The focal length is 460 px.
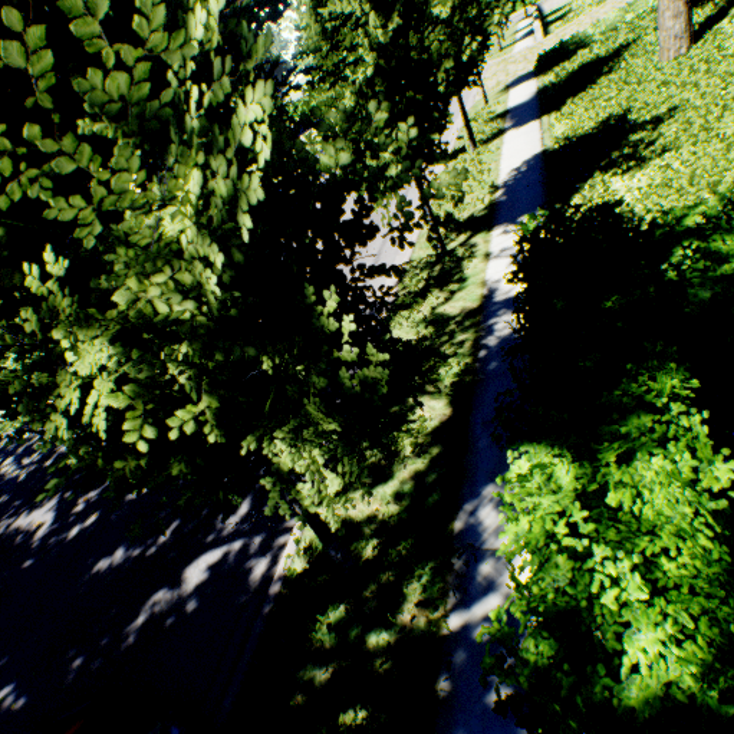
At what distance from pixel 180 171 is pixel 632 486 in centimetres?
296

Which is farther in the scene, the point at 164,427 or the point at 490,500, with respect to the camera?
the point at 490,500

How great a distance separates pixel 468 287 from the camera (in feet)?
29.1

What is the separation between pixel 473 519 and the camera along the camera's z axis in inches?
194

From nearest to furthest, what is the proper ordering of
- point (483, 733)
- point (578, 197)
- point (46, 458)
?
point (483, 733) < point (578, 197) < point (46, 458)

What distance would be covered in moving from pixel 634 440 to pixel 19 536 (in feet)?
34.8

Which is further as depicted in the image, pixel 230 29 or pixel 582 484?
pixel 582 484

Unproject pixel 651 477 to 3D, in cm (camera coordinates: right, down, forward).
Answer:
(164, 65, 279)

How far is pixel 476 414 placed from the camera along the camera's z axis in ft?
20.2

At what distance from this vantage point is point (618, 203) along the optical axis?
18.7ft

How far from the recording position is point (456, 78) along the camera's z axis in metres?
14.2

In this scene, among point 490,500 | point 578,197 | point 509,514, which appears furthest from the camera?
point 578,197

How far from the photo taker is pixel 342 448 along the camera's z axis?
2.04 m

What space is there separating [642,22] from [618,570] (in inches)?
936

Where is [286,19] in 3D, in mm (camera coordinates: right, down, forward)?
(-1594, -6769, 8921)

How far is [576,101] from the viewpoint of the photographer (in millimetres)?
15520

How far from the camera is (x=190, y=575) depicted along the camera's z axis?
604 centimetres

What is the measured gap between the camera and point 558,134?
46.0 feet

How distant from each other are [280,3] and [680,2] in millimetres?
16071

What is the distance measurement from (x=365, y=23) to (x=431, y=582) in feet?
27.4

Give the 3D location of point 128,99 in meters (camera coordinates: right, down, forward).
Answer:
(-0.73, -0.81, 1.36)

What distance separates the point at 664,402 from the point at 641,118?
11.3 metres

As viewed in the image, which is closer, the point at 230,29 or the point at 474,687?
the point at 230,29
